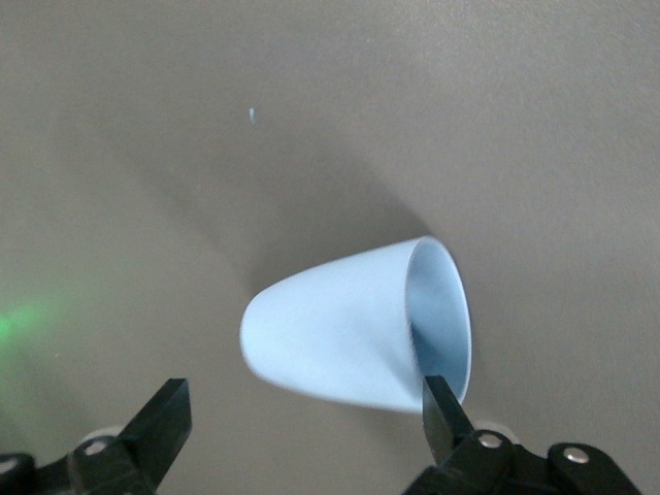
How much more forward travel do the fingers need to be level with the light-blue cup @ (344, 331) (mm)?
9 millimetres
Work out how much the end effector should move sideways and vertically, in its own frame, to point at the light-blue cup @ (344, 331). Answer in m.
right 0.015 metres, up 0.027 metres
